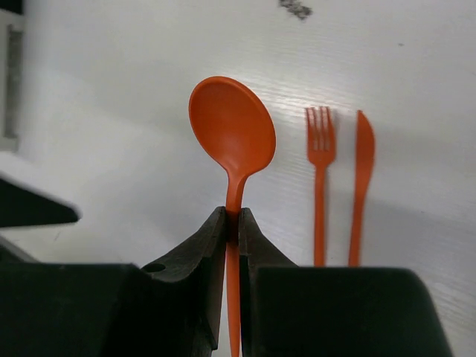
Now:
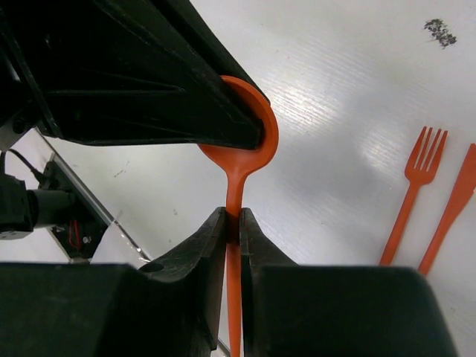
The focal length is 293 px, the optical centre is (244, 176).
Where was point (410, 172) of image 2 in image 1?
[312, 156]
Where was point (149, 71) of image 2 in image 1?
moved
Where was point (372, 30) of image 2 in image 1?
[233, 22]
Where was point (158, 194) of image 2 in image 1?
[96, 246]
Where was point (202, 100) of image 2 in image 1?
moved
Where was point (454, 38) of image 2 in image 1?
[309, 9]
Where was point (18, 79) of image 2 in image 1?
moved
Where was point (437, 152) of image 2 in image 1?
[330, 128]
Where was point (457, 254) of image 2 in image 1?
[379, 226]
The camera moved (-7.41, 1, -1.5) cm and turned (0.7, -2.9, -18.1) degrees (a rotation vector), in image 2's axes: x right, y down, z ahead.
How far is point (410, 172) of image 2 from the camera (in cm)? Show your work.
Same point in image 1: (312, 156)
Lens distortion: small
Corrected for the turn = (312, 156) rotated by (-0.7, 2.9, 18.1) degrees = (330, 184)
Disparity in x = 330 - 410 = -80 px
Pixels from centre = 330 - 244 = 86 px
Depth = (focal length · move right - pixels from centre · move ahead) / disparity = (293 · (-7.41) - 86 · (-1.5)) / (-80) = (-2171.13 - (-129)) / (-80) = -2042.13 / (-80) = 25.5 cm
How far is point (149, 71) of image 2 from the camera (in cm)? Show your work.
Same point in image 1: it moved, so can't triangulate
Estimated depth ≈ 10.1 cm
